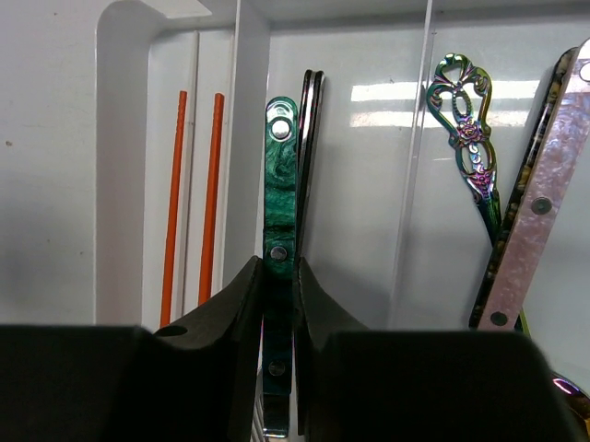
The teal-handled utensil at <278, 188> and the iridescent handle at <467, 137>: which one is nearer to the camera? Answer in a sentence.
Between the teal-handled utensil at <278, 188> and the iridescent handle at <467, 137>, the one more in the foreground is the teal-handled utensil.
Next, the distance between the teal-handled utensil at <278, 188> and the pink handle at <544, 184>. Roughly is fine. Answer in a sentence.
Measured in 3D, the distance from the teal-handled utensil at <278, 188> to the pink handle at <544, 184> is 10 centimetres.
closer one? the pink handle at <544, 184> / the surface at <418, 321>
Answer in a sentence.
Depth-wise, of the pink handle at <544, 184> and the surface at <418, 321>, the nearer is the pink handle at <544, 184>.
